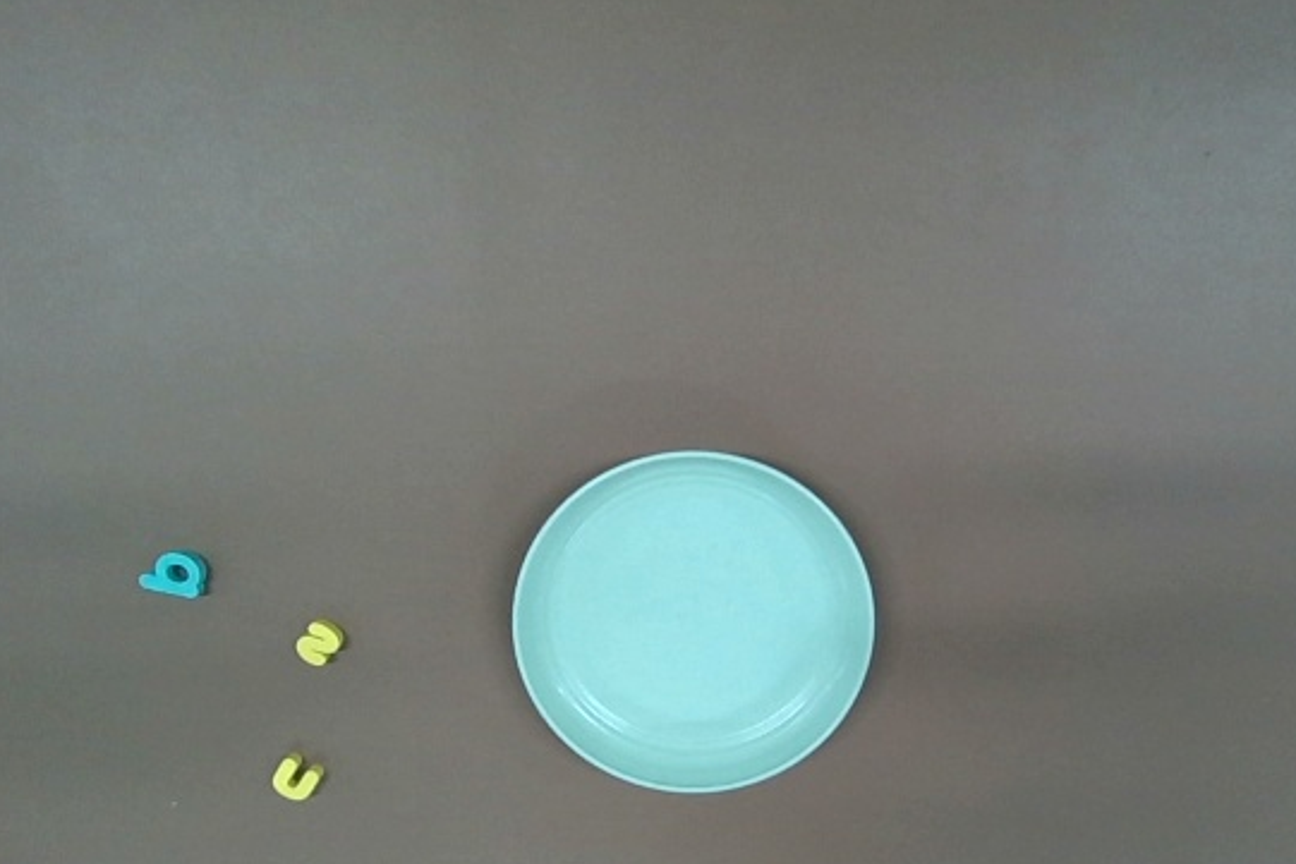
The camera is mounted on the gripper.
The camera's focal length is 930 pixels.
**Question:** With the gripper opened to 50 centimetres, will the blue plate fit between the fingers? Return a boolean.
**Answer:** True

